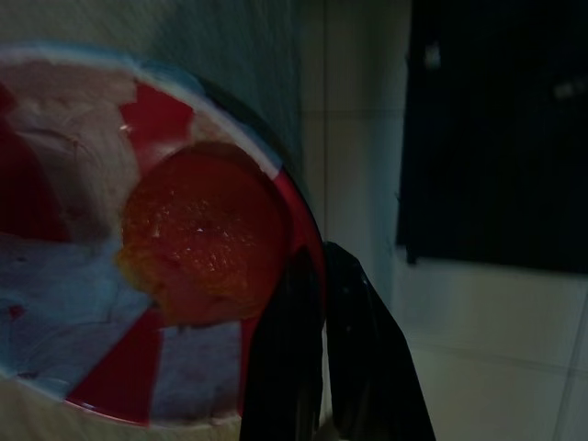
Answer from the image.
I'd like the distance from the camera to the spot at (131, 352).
143 mm
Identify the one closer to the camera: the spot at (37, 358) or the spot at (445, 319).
The spot at (37, 358)
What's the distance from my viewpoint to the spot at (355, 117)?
868 mm
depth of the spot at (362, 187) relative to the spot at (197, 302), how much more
756 mm
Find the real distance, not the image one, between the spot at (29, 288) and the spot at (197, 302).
60 mm
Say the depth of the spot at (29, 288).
134 mm
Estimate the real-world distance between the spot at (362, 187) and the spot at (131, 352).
794 mm
